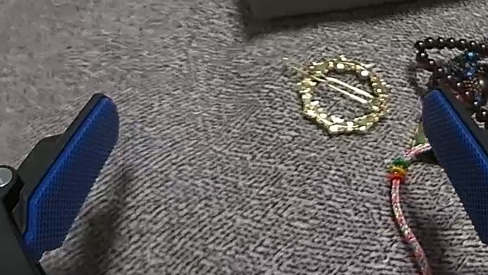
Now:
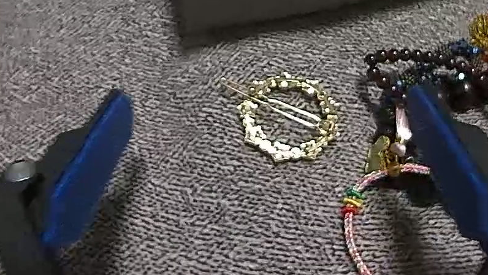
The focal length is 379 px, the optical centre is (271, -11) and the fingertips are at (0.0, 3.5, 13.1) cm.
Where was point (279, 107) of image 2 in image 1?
[336, 85]
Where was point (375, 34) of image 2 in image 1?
[424, 27]
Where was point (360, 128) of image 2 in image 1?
[409, 109]
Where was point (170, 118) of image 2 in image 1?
[233, 95]
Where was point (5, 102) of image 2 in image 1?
[74, 76]
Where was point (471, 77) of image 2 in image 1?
out of view
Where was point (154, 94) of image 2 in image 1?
[219, 74]
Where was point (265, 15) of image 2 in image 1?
[324, 7]
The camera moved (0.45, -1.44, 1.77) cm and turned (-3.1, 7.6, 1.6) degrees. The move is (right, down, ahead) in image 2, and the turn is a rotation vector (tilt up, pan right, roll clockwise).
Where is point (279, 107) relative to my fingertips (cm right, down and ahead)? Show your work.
In image 1: (336, 85)
Lens distortion: small
Corrected for the turn = (336, 85) rotated by (3.1, -7.6, -1.6) degrees = (287, 61)
Shift in y = 61 - 107 = -46 px
Pixels from centre = 61 - (-11) = 72 px
Depth = (focal length * move down - pixels from centre * move ahead) / shift = (379 * (-1.44) - 72 * 1.77) / (-46) = (-545.76 - 127.44) / (-46) = -673.2 / (-46) = 14.6 cm
Right of the camera ≈ 0.3 cm
Down from the camera ≈ 4.7 cm
From the fingertips = (right, down, depth) - fingertips = (0.3, 4.7, 14.6) - (0.0, 3.5, 13.1) = (0.3, 1.2, 1.5) cm
Between the fingers? maybe
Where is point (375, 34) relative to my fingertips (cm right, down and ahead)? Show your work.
In image 1: (424, 27)
Lens distortion: significant, but it mostly cancels in the depth
Corrected for the turn = (424, 27) rotated by (3.1, -7.6, -1.6) degrees = (368, 2)
Shift in y = 2 - 34 = -32 px
Pixels from centre = 2 - (-11) = 13 px
Depth = (focal length * move down - pixels from centre * move ahead) / shift = (379 * (-1.44) - 13 * 1.77) / (-32) = (-545.76 - 23.01) / (-32) = -568.77 / (-32) = 17.8 cm
Right of the camera ≈ 5.1 cm
Down from the camera ≈ 2.2 cm
From the fingertips = (right, down, depth) - fingertips = (5.1, 2.2, 17.8) - (0.0, 3.5, 13.1) = (5.1, -1.3, 4.7) cm
Between the fingers? no
